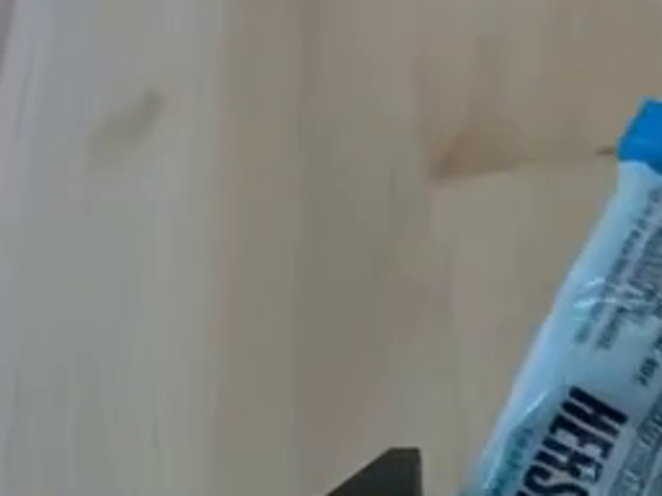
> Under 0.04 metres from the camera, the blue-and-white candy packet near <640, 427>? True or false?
false
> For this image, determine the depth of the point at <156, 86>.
0.156 metres
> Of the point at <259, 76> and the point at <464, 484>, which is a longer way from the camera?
the point at <259, 76>
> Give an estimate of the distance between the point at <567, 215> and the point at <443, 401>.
0.032 metres
